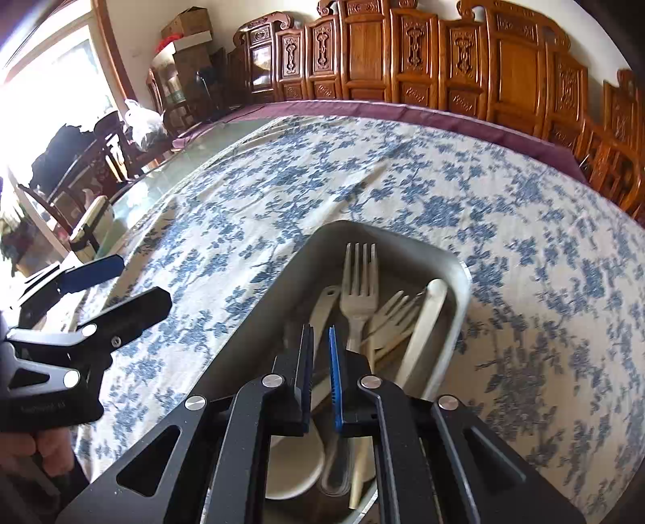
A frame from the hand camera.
Operator: Let me know the depth of point (453, 82). (Unit: centimeters) No need to be exact. Reply in plain English.
Robot: In this image, the depth of point (453, 82) is roughly 70 centimeters.
Operator: Tell me the distance from the viewpoint to point (151, 147). (Unit: centimeters) No need to be exact. Reply in plain English.
Robot: The distance between the lens and point (151, 147) is 123 centimeters.
Operator: Depth of point (419, 141) from the viewer in centimeters? No need to be exact. Reply in plain English.
Robot: The photo places point (419, 141) at a depth of 38 centimeters.
Operator: If you measured from the camera, how much farther would point (166, 180) be than point (462, 298) in centimeters? No need to be exact. Reply in plain English.
Robot: Behind point (462, 298), at a greater camera distance, sits point (166, 180), by 35 centimeters.
